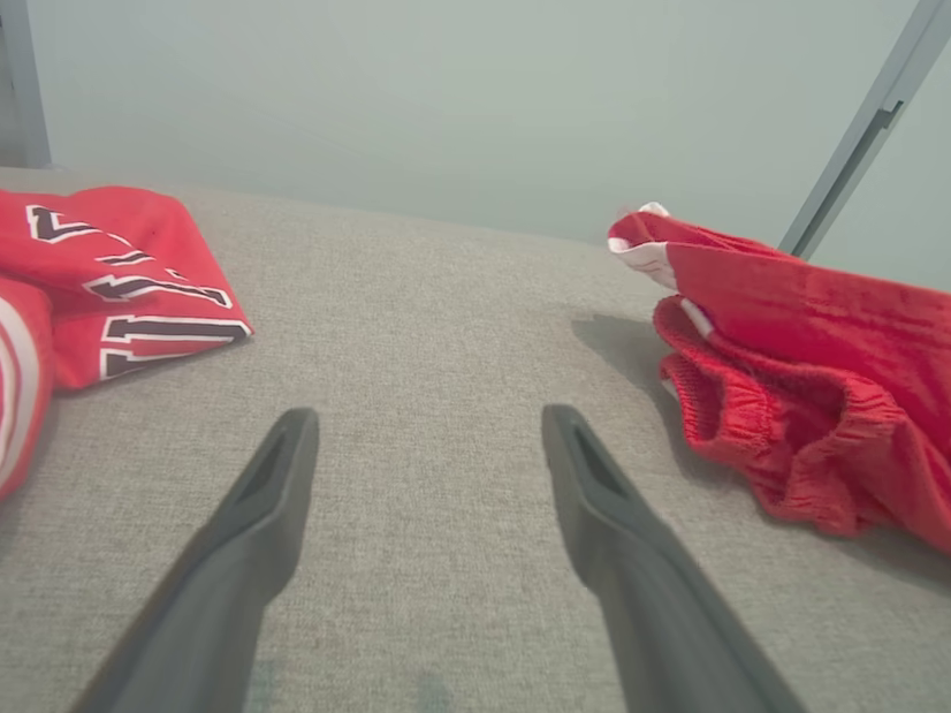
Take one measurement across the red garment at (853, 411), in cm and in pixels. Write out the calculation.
True size: about 9.5 cm
Endpoints: (818, 527), (892, 282)
Apparent size = sqrt((892 - 818)^2 + (527 - 282)^2) = 256 px
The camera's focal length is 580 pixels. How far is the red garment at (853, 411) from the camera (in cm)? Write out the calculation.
Depth = focal length * true size / apparent size = 580 * 9.5 / 256 = 21.5 cm
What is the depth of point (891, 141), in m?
0.71
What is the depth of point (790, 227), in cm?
76.8
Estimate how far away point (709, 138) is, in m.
0.69
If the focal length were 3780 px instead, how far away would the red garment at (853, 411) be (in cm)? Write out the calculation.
Depth = focal length * true size / apparent size = 3780 * 9.5 / 256 = 140.3 cm
